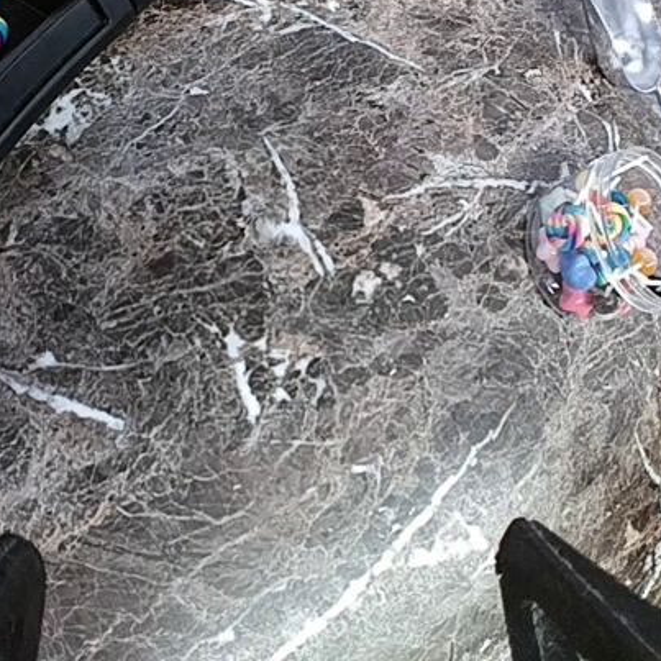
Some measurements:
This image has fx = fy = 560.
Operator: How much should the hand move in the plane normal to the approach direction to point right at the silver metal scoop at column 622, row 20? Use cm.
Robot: It's 24.1 centimeters to the right and 11.9 centimeters up in the gripper's frame.
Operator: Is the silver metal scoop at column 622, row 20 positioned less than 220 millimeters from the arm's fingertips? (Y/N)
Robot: N
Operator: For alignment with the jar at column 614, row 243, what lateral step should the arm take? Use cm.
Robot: Close to 17.2 centimeters to the right.
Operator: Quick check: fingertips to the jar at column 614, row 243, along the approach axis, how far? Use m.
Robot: Roughly 0.165 meters.
